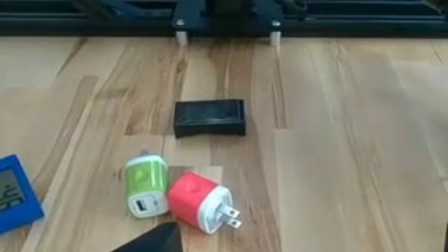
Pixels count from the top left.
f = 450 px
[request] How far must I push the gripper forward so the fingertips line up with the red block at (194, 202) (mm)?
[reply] 175 mm
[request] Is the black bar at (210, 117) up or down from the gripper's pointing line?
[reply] down
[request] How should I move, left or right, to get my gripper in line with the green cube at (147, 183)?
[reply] left
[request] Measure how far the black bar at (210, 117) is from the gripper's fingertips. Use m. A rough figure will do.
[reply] 0.29 m
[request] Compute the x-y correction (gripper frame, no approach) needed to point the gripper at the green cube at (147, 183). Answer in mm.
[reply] left by 102 mm, then down by 68 mm
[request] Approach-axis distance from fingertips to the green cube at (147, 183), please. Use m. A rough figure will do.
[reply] 0.19 m
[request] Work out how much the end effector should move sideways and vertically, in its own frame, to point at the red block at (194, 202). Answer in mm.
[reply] left by 68 mm, then down by 76 mm
